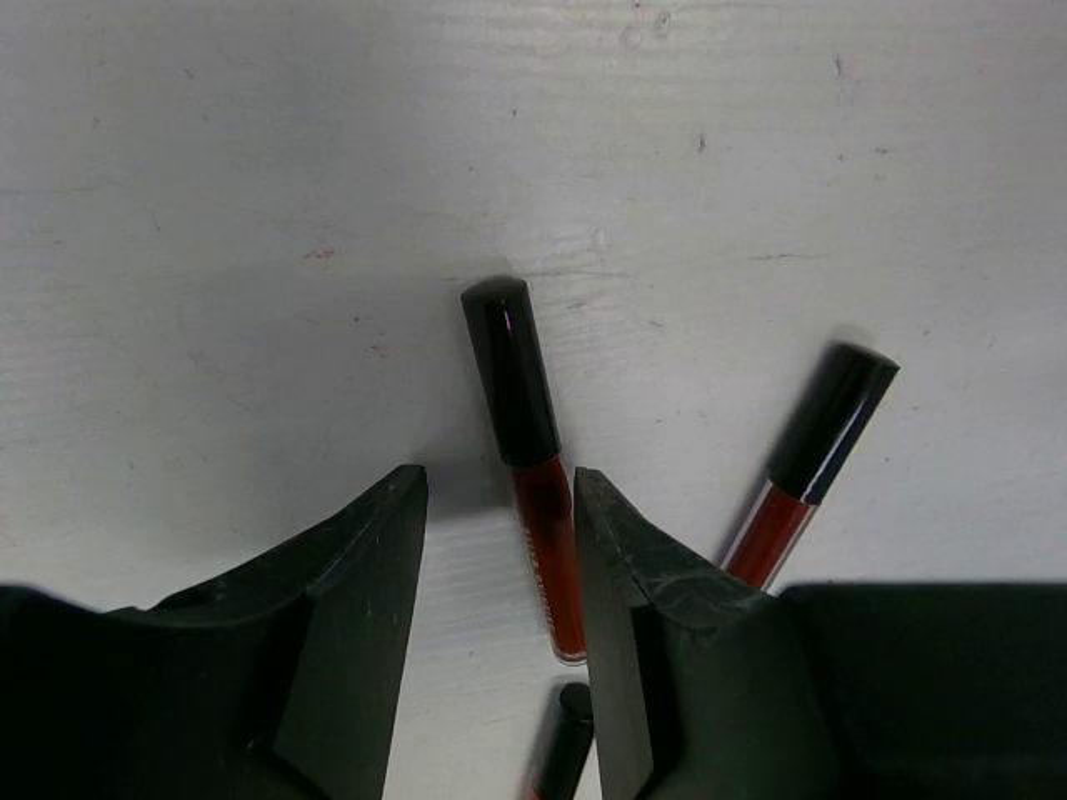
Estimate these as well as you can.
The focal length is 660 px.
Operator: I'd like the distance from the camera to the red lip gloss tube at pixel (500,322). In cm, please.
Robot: 12.7
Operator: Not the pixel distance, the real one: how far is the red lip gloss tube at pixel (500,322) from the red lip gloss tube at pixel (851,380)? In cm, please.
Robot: 8.5
